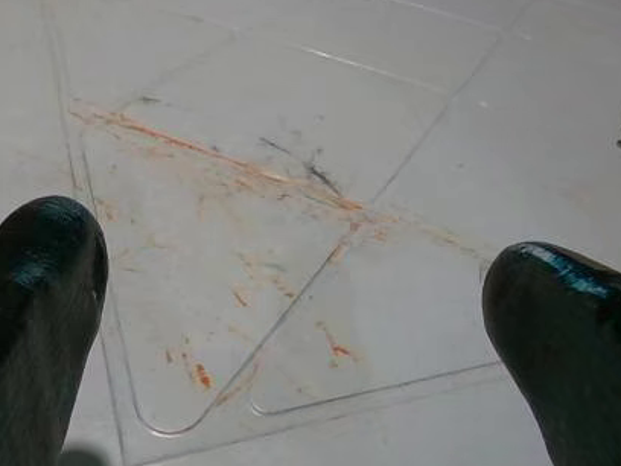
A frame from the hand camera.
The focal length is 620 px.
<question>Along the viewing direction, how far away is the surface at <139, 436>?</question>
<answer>The surface at <139, 436> appears at a camera distance of 14 centimetres.</answer>
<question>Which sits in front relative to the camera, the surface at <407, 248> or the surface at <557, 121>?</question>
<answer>Between the surface at <557, 121> and the surface at <407, 248>, the nearer to the camera turns out to be the surface at <407, 248>.</answer>
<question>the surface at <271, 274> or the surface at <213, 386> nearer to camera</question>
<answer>For the surface at <271, 274> versus the surface at <213, 386>, closer to the camera is the surface at <213, 386>.</answer>
